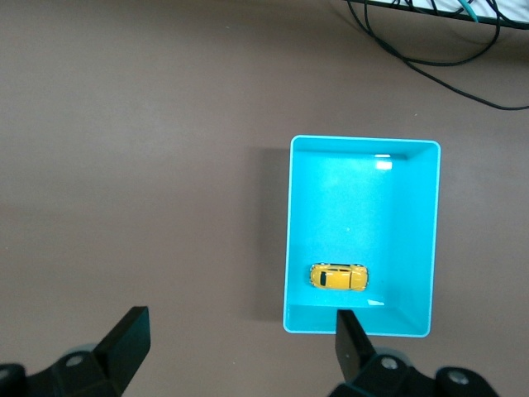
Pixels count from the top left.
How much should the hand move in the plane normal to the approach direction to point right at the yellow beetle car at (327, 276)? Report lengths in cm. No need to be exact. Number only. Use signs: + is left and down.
(-13, 13)

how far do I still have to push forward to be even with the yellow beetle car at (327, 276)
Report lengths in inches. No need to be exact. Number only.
16

